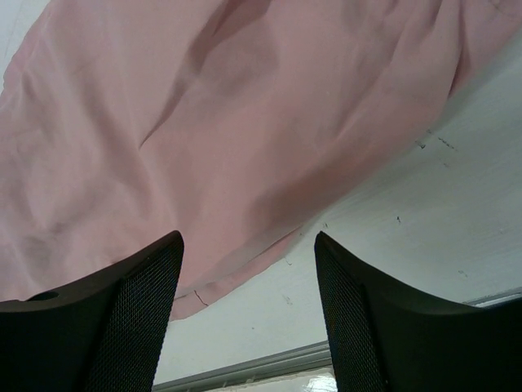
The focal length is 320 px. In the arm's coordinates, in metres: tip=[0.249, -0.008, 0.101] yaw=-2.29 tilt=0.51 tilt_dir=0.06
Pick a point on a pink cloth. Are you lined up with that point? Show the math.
Pink cloth: at (214, 120)
Going straight down, the gripper lands at: (280, 191)
Offset right in the picture: about -0.048 m
Offset up in the picture: about 0.034 m
Picture right, in the arm's axes = (cos(yaw), sin(yaw)) = (cos(-2.29), sin(-2.29)) = (-0.659, -0.752)
Picture up, in the arm's axes = (-sin(yaw), cos(yaw)) = (0.752, -0.659)
Move = offset right * picture right + offset up * picture up = -0.048 * (-0.659, -0.752) + 0.034 * (0.752, -0.659) = (0.057, 0.014) m
New position = tip + move = (0.249, -0.008) + (0.057, 0.014) = (0.306, 0.006) m
Length of the move = sqrt(0.057^2 + 0.014^2) = 0.059 m
Lined up (within 0.02 m)? 0.059 >= 0.02, so no
